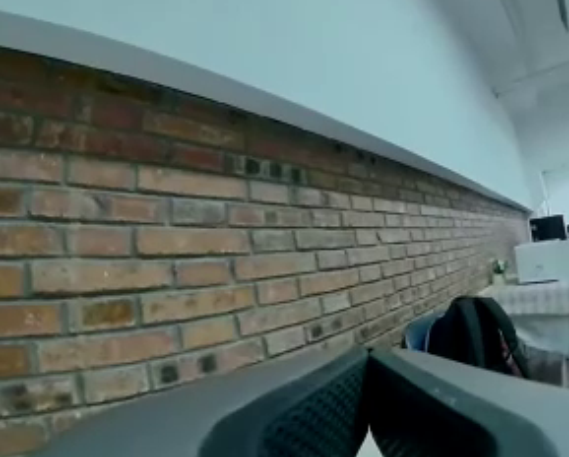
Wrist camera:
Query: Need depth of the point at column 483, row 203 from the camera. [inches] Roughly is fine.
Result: 77
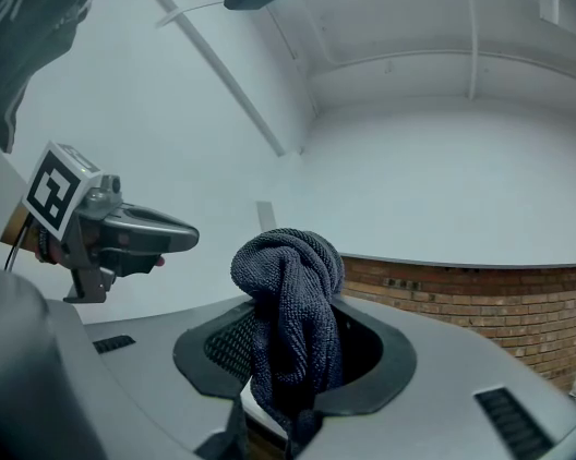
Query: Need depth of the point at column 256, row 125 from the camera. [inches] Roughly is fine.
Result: 43
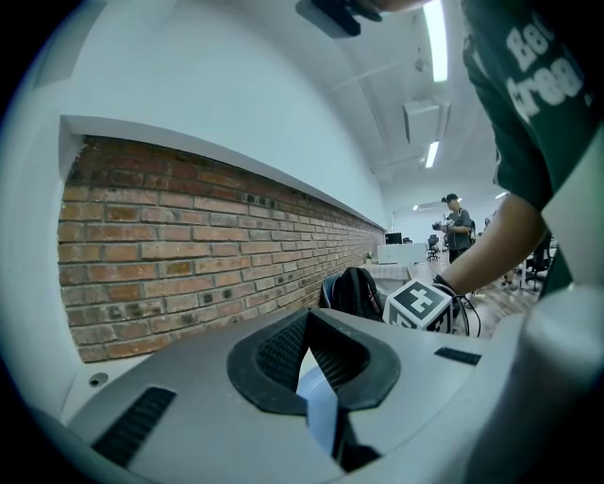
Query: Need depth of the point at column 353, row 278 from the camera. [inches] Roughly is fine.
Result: 36
